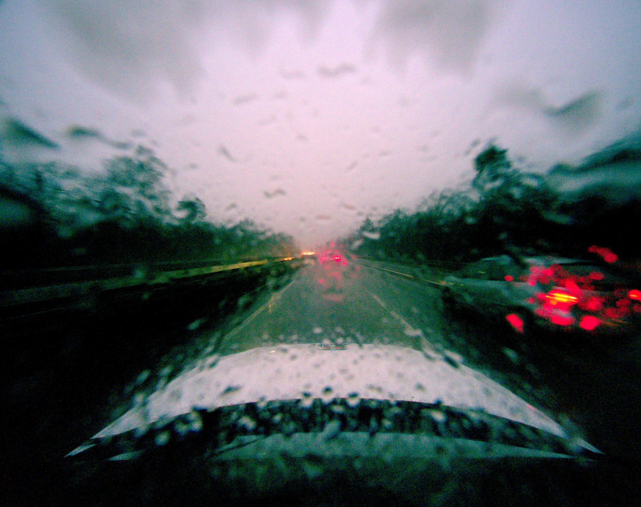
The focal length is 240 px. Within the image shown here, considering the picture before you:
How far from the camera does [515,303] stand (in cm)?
412

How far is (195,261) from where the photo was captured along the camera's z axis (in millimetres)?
7892

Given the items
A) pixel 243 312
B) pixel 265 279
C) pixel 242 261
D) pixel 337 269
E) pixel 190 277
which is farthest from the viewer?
pixel 337 269

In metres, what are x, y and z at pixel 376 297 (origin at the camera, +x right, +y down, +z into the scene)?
(1.75, 1.51, 8.09)

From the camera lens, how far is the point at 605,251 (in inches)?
115

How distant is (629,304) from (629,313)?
0.34ft

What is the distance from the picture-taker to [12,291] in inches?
122

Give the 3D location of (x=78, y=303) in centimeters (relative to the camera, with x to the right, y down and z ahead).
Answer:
(-389, 80, 378)

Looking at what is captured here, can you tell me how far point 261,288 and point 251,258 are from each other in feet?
7.55

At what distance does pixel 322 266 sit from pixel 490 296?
1845cm

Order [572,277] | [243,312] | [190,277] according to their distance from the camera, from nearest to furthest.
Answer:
[572,277] < [243,312] < [190,277]

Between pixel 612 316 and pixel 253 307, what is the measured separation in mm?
6764

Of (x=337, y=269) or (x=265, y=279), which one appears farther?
(x=337, y=269)

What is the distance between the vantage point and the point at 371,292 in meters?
8.89

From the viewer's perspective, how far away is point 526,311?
12.7 feet

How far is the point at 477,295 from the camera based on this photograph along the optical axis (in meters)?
5.15

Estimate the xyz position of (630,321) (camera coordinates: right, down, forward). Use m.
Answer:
(3.40, 0.77, 2.67)

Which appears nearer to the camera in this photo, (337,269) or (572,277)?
(572,277)

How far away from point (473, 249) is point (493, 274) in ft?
122

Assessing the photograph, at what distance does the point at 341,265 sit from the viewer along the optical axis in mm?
22955

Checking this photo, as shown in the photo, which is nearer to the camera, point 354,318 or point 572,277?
point 572,277

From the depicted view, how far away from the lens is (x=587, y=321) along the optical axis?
2.86 m

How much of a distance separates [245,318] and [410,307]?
4.36 meters
